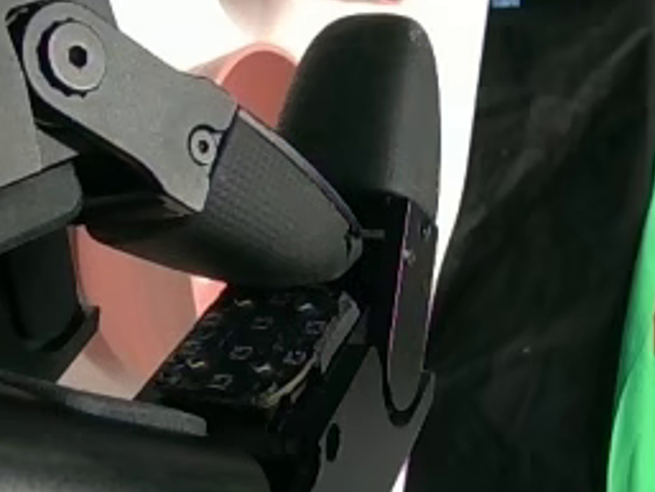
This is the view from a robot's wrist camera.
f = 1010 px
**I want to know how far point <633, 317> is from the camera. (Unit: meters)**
Approx. 0.902 metres.

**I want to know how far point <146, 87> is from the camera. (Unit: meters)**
Approx. 0.096 metres.

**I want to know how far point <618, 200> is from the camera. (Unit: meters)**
Approx. 0.940 metres.

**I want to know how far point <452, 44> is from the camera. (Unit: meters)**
Approx. 0.696 metres.

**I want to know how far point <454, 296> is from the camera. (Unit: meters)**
Approx. 0.922 metres.

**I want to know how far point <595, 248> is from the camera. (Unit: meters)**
Approx. 0.925 metres.

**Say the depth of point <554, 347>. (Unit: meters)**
Approx. 0.906 metres.

